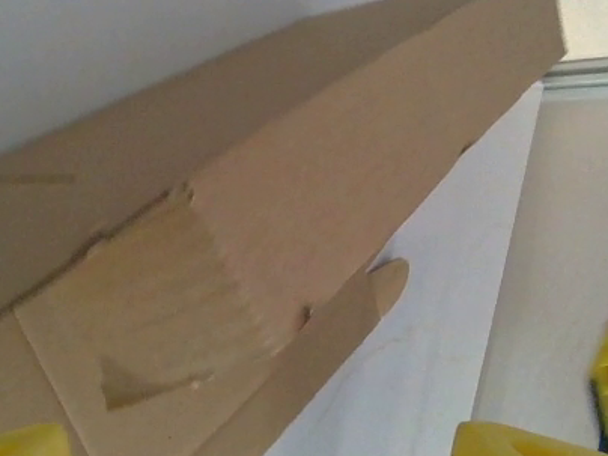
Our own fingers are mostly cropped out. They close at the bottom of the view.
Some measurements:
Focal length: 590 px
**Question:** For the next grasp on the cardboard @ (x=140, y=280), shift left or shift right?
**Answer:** Left.

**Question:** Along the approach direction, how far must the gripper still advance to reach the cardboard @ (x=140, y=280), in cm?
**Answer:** ~6.4 cm.

